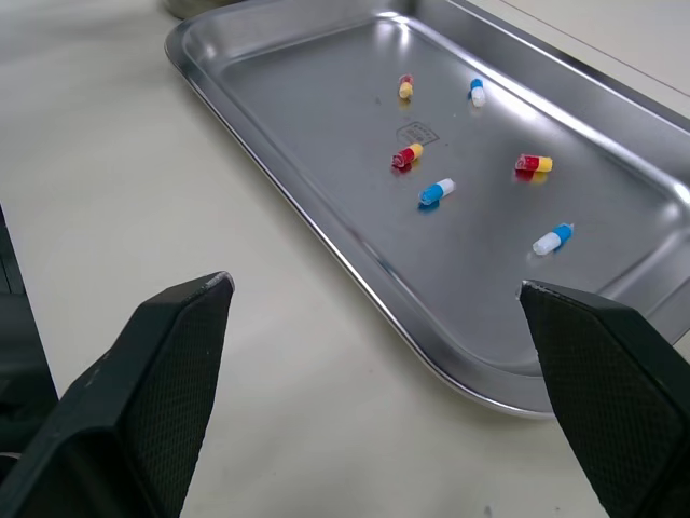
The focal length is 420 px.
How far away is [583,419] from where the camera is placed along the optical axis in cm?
7.6

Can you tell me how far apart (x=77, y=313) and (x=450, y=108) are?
0.237 meters

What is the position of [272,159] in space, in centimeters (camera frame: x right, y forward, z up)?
(-3.4, 19.7, 5.0)

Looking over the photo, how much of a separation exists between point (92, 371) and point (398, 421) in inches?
4.45

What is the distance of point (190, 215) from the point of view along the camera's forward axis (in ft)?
0.667

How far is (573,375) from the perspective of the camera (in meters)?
0.079

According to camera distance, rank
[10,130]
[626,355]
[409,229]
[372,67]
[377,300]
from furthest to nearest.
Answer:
1. [372,67]
2. [10,130]
3. [409,229]
4. [377,300]
5. [626,355]

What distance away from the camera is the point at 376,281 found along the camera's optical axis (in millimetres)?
157

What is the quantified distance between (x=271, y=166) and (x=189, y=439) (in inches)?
5.56

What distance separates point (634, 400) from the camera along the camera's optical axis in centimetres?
6.3

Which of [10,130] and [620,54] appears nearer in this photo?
[10,130]

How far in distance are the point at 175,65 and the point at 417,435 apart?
0.780ft

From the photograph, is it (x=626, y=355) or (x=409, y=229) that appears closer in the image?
(x=626, y=355)

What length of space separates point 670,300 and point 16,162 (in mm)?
321

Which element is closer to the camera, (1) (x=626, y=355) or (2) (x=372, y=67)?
(1) (x=626, y=355)

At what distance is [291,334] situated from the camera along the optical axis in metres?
0.168

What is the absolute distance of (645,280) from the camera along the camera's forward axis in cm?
19.2

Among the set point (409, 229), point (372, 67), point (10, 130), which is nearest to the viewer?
point (409, 229)

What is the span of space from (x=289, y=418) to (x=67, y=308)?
10.6cm

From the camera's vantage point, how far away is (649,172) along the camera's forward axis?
23.0 centimetres

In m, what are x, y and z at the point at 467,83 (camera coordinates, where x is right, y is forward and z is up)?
(0.086, 0.283, 0.125)

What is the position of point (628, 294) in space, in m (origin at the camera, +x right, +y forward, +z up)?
(0.130, 0.186, -0.013)

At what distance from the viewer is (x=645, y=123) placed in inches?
8.99
